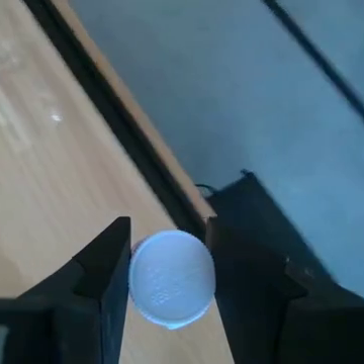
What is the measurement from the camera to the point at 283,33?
62.61 inches

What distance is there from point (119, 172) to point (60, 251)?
0.059 metres

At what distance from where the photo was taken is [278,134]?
4.622 ft

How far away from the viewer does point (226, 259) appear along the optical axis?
8.5 centimetres

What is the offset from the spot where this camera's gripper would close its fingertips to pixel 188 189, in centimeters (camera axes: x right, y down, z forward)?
(0.9, -1.3, 12.7)

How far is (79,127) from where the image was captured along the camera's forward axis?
0.660 ft

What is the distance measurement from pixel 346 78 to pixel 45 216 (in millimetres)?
1751

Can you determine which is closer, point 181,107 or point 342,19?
point 181,107

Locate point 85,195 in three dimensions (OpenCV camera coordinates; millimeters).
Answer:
(-58, 8, 190)

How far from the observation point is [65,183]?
0.189m

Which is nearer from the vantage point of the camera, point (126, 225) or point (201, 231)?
point (126, 225)

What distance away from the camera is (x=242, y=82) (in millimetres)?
1426

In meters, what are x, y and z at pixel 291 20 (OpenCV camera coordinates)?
(0.518, -0.773, 1.636)

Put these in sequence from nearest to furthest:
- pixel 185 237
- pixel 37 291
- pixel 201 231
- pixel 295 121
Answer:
1. pixel 37 291
2. pixel 185 237
3. pixel 201 231
4. pixel 295 121

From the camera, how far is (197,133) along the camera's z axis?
1.288m

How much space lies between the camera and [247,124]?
4.505ft

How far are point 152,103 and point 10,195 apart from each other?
1129mm

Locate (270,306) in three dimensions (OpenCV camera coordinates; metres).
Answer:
(0.017, 0.024, 0.066)

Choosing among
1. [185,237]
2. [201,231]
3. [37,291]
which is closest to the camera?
[37,291]

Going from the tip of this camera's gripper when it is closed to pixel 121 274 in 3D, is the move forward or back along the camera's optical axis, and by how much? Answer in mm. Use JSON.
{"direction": "back", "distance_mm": 31}

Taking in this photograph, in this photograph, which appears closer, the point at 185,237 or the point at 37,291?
the point at 37,291

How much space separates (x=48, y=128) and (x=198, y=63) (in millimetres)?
1286

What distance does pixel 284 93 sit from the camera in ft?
4.870

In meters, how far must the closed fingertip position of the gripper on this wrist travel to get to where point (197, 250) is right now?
0.019

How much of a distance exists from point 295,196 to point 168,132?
56.0 cm

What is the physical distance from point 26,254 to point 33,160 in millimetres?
56

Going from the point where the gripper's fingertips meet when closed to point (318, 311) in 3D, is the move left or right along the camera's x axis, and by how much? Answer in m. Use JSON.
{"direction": "right", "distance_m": 0.026}
